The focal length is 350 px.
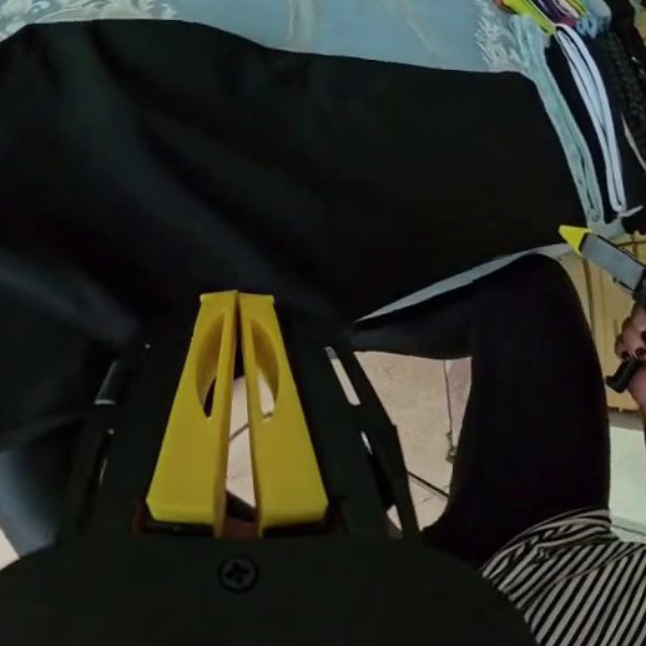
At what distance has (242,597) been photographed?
45mm

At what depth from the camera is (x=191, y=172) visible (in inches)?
9.52

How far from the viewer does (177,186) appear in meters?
0.237

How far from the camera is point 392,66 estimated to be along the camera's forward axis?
1.155 feet

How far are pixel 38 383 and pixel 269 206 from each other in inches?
8.94

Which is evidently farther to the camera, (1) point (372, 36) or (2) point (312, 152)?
(1) point (372, 36)

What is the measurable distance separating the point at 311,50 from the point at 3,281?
1.272 feet

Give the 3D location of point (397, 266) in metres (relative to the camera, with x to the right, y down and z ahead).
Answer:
(0.074, -0.054, 0.342)

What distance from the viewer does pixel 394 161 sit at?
338mm

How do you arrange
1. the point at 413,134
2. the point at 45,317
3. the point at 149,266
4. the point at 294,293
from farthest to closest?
1. the point at 413,134
2. the point at 294,293
3. the point at 149,266
4. the point at 45,317

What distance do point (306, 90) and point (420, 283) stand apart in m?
0.224

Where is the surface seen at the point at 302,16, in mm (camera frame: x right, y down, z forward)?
(-2, -364, 326)

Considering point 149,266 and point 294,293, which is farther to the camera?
point 294,293

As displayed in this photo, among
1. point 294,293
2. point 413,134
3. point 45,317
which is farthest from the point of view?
point 413,134

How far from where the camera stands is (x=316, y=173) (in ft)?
0.980

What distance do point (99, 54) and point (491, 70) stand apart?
627 mm

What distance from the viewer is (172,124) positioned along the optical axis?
231mm

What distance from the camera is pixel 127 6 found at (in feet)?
0.750

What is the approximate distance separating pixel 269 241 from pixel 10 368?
22.2 centimetres

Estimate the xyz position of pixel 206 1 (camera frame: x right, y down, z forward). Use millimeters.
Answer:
(-104, -353, 270)

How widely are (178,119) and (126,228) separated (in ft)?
0.331

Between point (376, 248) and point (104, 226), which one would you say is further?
point (376, 248)

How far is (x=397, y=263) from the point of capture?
34.3 centimetres
